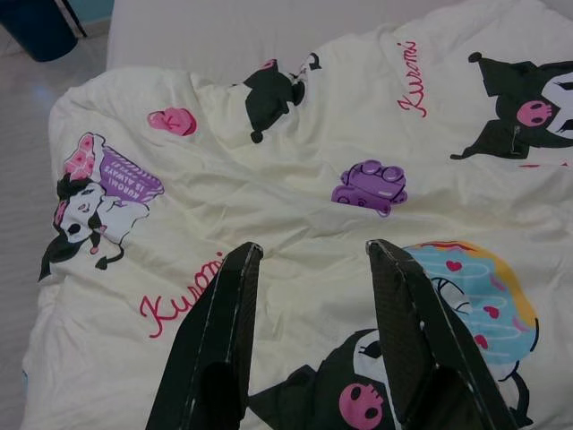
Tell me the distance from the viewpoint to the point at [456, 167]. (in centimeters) 46.3 cm or so.
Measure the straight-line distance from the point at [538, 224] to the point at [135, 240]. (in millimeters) Around 471 mm, point to point.
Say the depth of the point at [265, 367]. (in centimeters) Maybe 36.1 cm.
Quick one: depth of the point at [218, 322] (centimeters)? It's roughly 7.5 cm from the lens.
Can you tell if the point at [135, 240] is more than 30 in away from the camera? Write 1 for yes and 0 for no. 0
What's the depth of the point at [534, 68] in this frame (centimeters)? 52.3 cm.
